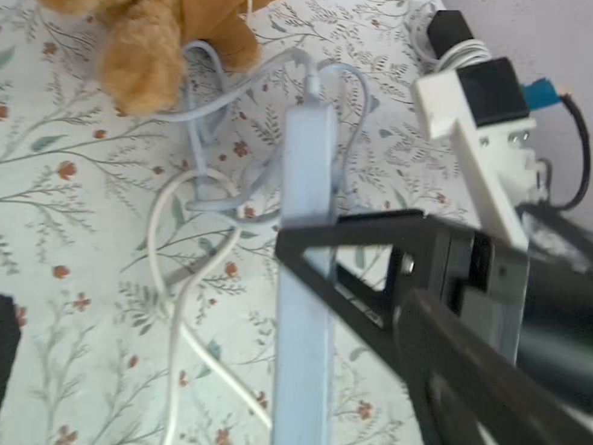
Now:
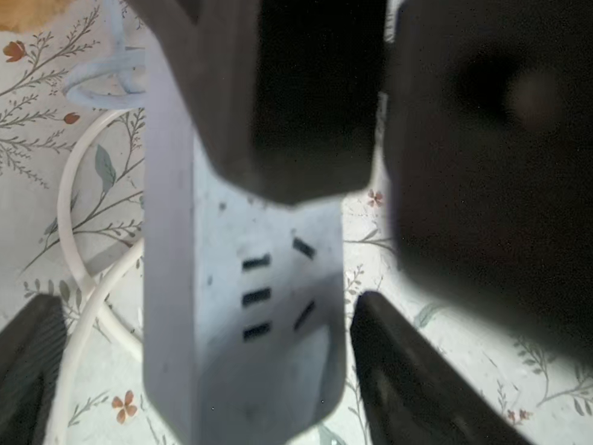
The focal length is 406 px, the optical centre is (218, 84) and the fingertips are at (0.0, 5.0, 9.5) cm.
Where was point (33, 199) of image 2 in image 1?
[129, 222]
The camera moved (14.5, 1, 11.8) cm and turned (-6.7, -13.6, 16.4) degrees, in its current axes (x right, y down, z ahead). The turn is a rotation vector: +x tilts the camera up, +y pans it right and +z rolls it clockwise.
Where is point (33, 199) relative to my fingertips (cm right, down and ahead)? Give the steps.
Match in image 1: (129, 222)
Lens distortion: small
Corrected for the turn = (129, 222) rotated by (6.7, 13.6, -16.4) degrees = (261, 175)
Disparity in x = 261 − 33 = 228 px
Pixels from centre = 261 − 218 = 43 px
Depth = (focal length × move right − pixels from centre × move ahead) / disparity = (406 × 14.5 − 43 × 11.8) / 228 = (5887 − 507.4) / 228 = 5379.6 / 228 = 23.6 cm
Right of the camera ≈ -10.7 cm
Down from the camera ≈ 6.2 cm
From the fingertips = (right, down, depth) − fingertips = (-10.7, 6.2, 23.6) − (0.0, 5.0, 9.5) = (-10.7, 1.2, 14.1) cm
Between the fingers? no
